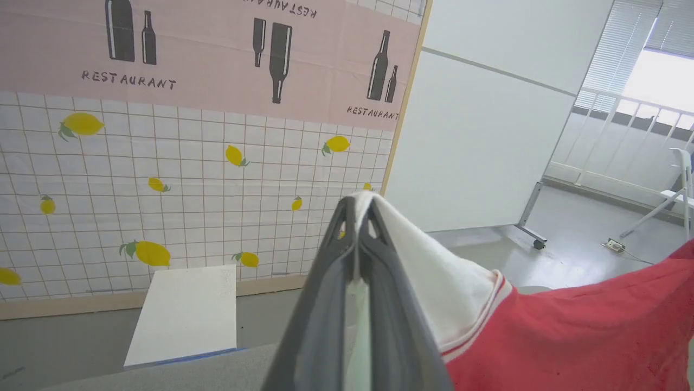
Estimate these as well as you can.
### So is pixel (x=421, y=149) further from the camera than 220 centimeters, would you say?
Nope.

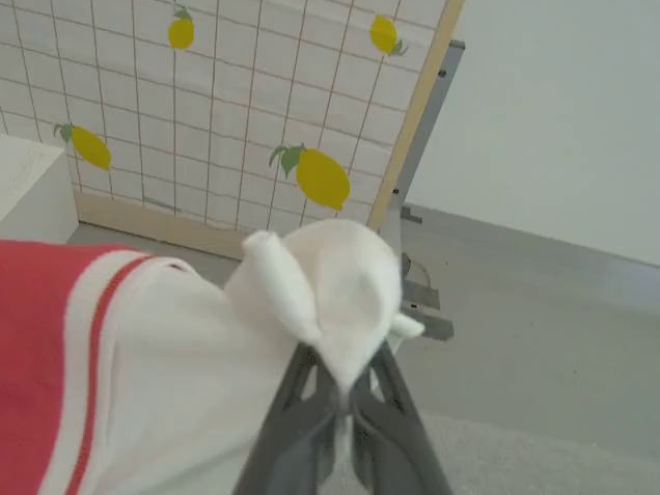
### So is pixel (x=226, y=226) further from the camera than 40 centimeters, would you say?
Yep.

